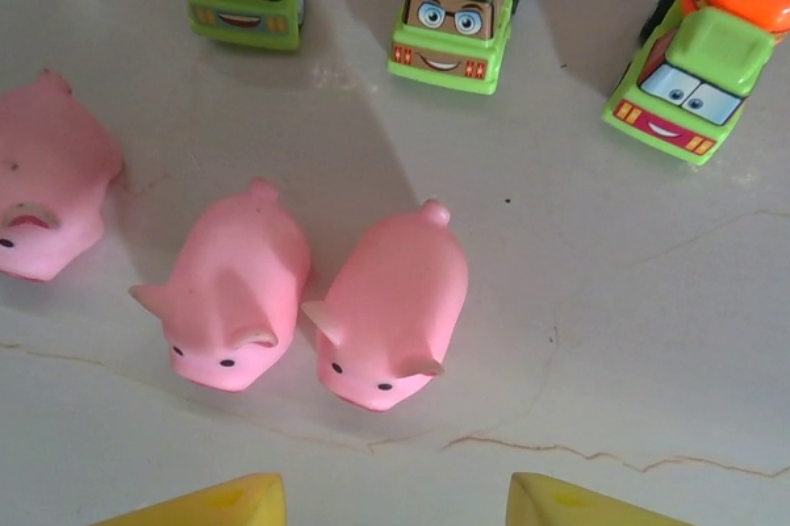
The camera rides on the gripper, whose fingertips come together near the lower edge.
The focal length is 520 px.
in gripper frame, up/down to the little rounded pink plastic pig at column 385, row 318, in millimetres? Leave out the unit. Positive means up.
+22
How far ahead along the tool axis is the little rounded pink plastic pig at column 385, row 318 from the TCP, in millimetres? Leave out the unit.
30
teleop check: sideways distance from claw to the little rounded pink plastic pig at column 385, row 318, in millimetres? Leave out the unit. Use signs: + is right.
-3
